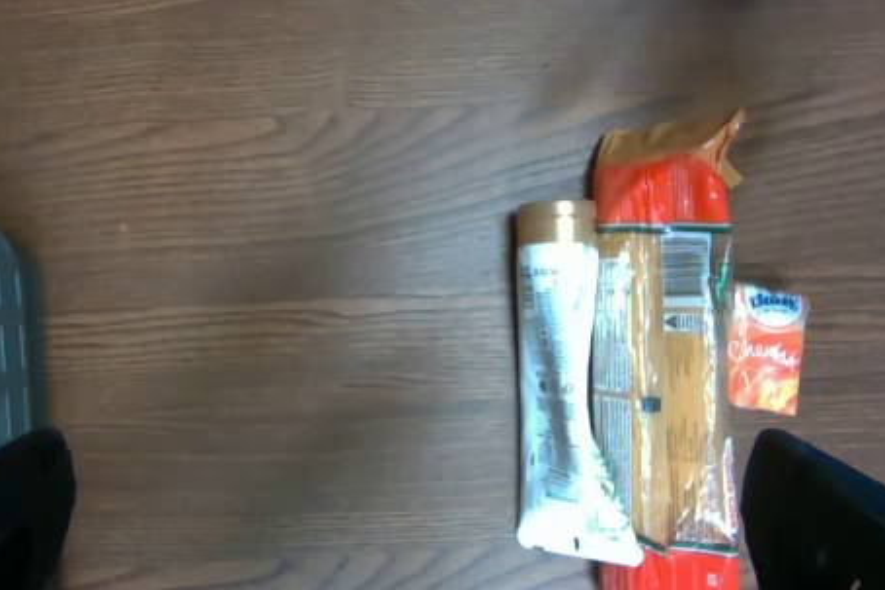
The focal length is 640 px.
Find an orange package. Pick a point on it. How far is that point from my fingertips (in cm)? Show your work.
Where the fingertips would meet: at (392, 466), depth ≈ 9.5 cm
Orange package: at (770, 314), depth ≈ 37.9 cm
Forward = object depth - fingertip depth = 37.9 - 9.5 = 28.4 cm
Right of the fingertips ≈ 22.5 cm
Down from the fingertips ≈ 1.0 cm
Total distance = √(forward² + right² + down²) = √(28.4² + 22.5² + 1.0²) = 36.2 cm
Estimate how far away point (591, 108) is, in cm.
42.3
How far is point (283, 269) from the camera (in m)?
0.415
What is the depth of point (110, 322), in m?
0.414
